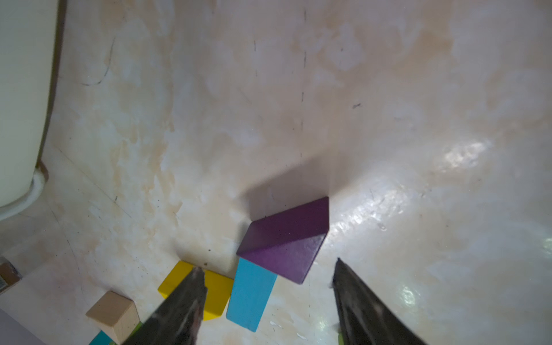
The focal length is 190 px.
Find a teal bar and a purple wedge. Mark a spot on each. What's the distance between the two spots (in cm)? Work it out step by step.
Teal bar: pixel (251, 293), depth ≈ 15.2 cm
Purple wedge: pixel (283, 242), depth ≈ 10.7 cm
Offset across the image ≈ 5.8 cm
Depth offset = 15.2 - 10.7 = 4.5 cm
Distance = sqrt(offset across the image^2 + depth offset^2) = sqrt(5.8^2 + 4.5^2) = 7.3 cm
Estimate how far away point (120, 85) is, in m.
0.13
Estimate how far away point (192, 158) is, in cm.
13.8
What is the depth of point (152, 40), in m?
0.11
